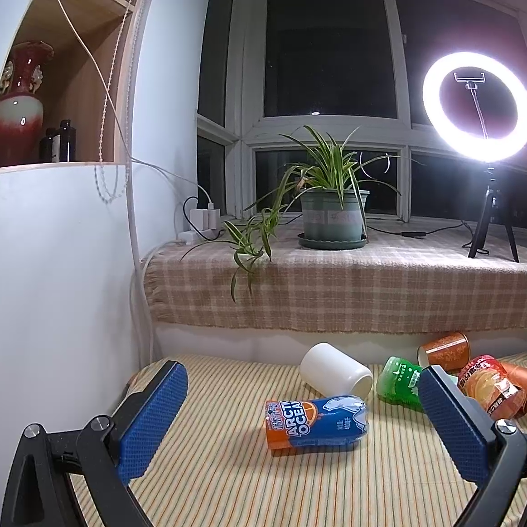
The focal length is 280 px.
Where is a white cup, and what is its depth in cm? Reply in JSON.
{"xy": [336, 373], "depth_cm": 36.8}
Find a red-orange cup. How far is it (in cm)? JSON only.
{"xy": [492, 388], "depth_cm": 28.7}
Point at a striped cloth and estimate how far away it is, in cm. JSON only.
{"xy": [281, 499], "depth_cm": 23.6}
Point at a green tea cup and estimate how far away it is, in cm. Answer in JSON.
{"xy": [399, 381], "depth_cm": 35.7}
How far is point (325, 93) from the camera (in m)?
0.97
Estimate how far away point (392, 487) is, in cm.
24.0
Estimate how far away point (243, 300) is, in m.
0.47
